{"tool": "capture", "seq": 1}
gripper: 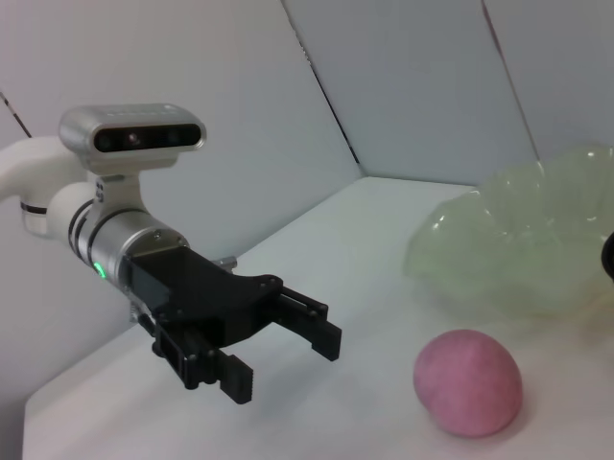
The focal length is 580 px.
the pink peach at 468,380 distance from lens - 35.7cm
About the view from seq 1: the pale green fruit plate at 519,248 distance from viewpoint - 53.9cm
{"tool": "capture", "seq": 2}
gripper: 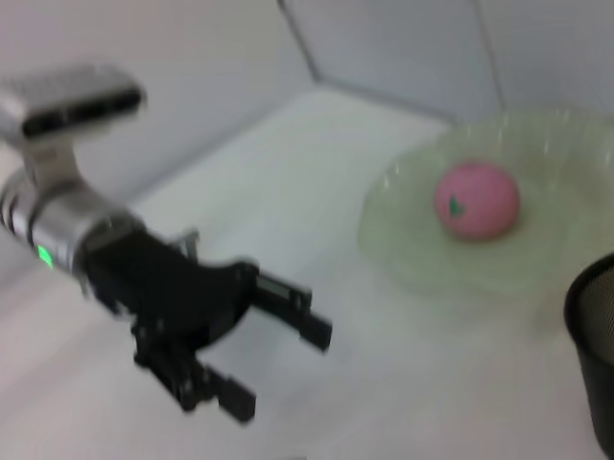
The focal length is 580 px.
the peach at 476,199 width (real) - 6.7cm
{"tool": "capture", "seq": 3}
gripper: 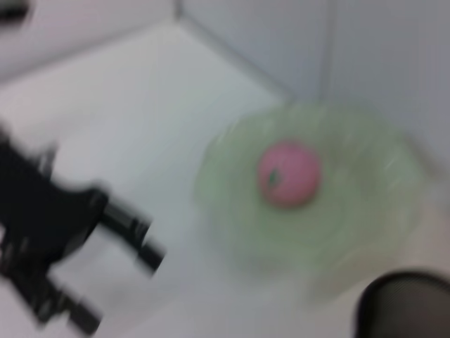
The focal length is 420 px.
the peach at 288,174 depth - 42.7cm
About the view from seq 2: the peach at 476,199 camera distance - 45.6cm
